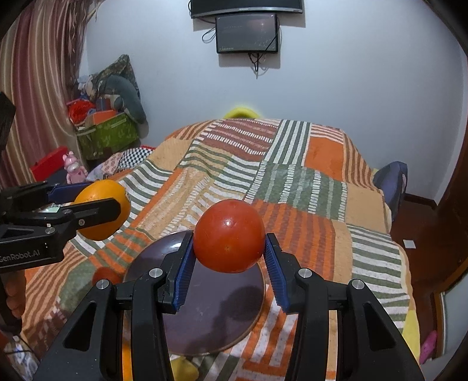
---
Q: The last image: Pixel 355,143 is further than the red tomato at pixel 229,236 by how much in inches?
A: 39.9 inches
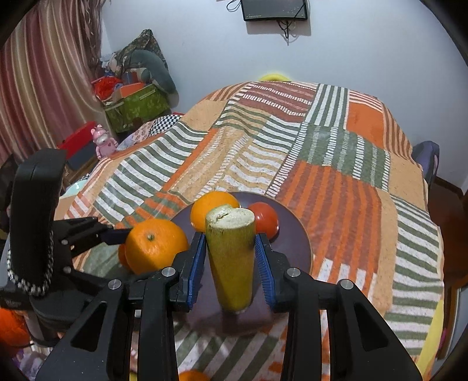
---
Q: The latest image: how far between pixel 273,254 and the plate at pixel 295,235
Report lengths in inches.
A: 5.1 inches
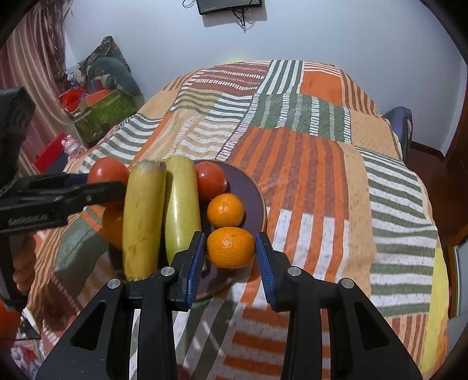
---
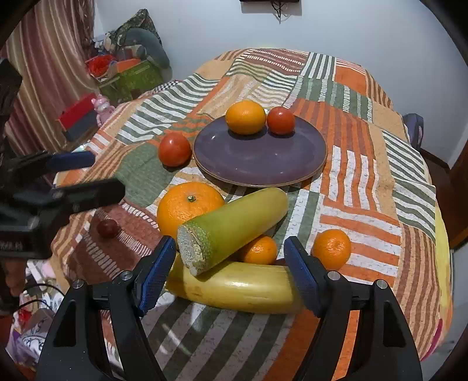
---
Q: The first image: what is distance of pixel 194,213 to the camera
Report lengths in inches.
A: 12.9 inches
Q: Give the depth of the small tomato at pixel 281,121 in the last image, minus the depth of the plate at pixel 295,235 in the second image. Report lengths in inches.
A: 1.7 inches
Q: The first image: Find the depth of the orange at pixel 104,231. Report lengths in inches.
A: 5.0 inches
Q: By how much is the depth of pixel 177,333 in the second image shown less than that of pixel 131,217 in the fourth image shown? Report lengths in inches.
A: 2.0 inches
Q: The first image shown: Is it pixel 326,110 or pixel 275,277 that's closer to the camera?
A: Pixel 275,277
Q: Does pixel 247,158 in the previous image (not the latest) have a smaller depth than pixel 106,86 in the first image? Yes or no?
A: Yes
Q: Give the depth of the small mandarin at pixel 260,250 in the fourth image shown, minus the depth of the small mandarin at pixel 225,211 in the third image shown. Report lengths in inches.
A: -1.2 inches
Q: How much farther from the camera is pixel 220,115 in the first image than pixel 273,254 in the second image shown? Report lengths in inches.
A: 47.0 inches
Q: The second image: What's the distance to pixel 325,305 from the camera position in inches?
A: 2.4 inches
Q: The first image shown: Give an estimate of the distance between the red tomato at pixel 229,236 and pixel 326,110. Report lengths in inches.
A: 50.4 inches
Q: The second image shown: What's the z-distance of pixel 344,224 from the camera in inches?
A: 8.1 inches
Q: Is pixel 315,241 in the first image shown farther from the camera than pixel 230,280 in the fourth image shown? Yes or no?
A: Yes
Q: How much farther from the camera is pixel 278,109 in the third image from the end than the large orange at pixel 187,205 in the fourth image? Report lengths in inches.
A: 10.3 inches
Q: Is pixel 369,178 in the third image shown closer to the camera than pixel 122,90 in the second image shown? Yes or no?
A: Yes
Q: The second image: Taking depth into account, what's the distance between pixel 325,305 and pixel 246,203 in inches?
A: 7.6 inches
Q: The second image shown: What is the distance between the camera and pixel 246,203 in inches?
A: 9.8 inches
